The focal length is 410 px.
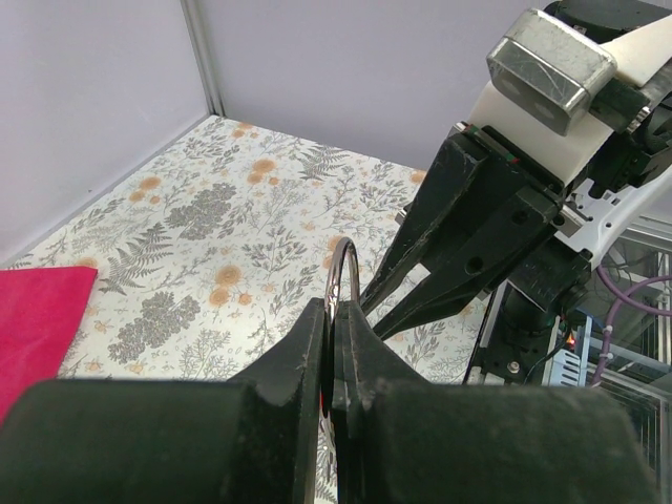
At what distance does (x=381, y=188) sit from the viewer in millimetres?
762

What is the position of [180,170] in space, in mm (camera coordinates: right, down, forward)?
(-317, -174, 813)

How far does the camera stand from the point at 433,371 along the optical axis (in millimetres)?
517

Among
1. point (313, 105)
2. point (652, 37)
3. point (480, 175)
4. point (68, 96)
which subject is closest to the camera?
point (652, 37)

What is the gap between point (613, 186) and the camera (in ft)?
0.953

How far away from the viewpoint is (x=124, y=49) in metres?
0.743

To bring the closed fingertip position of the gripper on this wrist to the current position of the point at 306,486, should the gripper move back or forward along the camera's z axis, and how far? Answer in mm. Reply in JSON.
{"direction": "back", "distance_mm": 77}

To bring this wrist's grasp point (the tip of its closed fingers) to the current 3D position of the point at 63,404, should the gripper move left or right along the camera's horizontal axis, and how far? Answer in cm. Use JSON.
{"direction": "left", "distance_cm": 1.8}

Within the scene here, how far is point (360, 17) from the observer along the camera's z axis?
2.304 ft

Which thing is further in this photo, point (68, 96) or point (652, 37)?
point (68, 96)

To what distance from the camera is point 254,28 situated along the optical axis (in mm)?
809

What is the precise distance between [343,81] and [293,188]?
237 mm

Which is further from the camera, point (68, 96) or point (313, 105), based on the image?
point (313, 105)

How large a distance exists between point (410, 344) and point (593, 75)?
1.434 ft

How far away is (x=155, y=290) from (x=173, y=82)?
502 mm

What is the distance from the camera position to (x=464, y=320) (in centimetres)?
56.6

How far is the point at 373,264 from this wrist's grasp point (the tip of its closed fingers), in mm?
492

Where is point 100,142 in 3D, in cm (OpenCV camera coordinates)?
(-45.0, -21.8, 76.3)

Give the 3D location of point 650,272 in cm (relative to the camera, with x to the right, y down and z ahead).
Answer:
(49.2, 2.3, 63.6)

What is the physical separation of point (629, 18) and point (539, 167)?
82 mm

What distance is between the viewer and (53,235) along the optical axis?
0.697 meters

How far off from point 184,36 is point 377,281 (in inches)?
34.08

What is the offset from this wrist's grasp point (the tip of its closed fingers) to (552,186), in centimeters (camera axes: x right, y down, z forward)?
(10.5, -5.2, 4.2)

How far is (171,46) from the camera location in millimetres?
832

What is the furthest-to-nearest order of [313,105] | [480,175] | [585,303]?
[313,105] → [585,303] → [480,175]

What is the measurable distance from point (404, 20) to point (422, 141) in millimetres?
218

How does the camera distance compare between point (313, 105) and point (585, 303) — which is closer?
point (585, 303)
